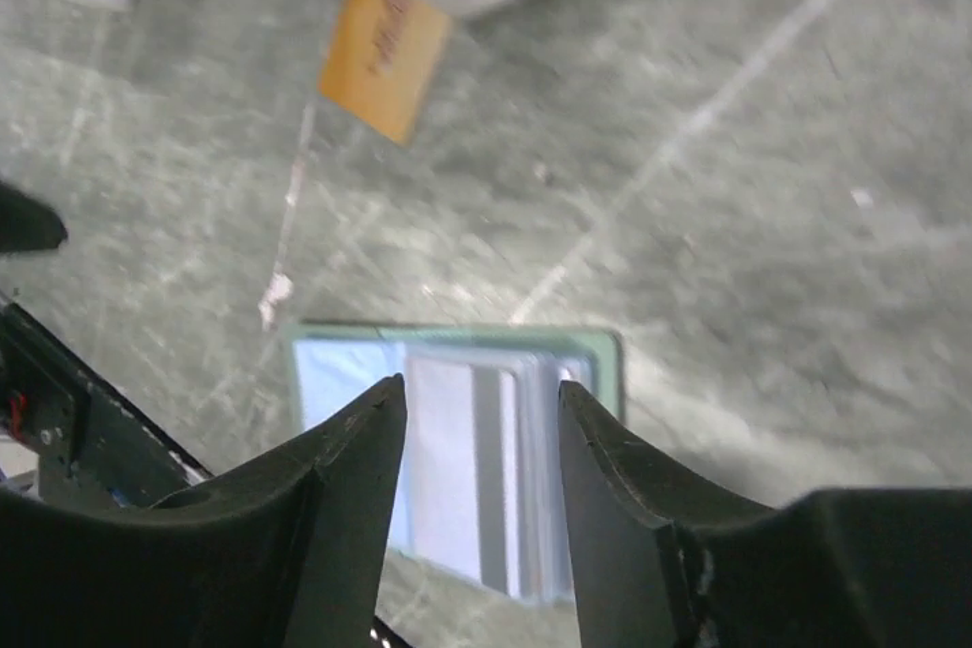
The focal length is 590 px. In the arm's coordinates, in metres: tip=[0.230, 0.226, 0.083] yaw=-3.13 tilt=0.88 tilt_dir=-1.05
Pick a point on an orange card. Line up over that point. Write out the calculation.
Orange card: at (391, 30)
Going straight down, the gripper lands at: (587, 348)
Gap right in the image: about -0.082 m
Gap up in the image: about 0.120 m
Image right, in the arm's axes = (cos(yaw), sin(yaw)) = (cos(-3.13), sin(-3.13)) = (-1.000, -0.012)
Image up, in the arm's axes = (-sin(yaw), cos(yaw)) = (0.012, -1.000)
Move = gap right * image right + gap up * image up = -0.082 * (-1.000, -0.012) + 0.120 * (0.012, -1.000) = (0.083, -0.119) m
Target = tip + move = (0.230, 0.226) + (0.083, -0.119) = (0.313, 0.107) m
Distance to move = sqrt(0.083^2 + (-0.119)^2) = 0.145 m
Already lined up (within 0.02 m)? 0.145 >= 0.02, so no
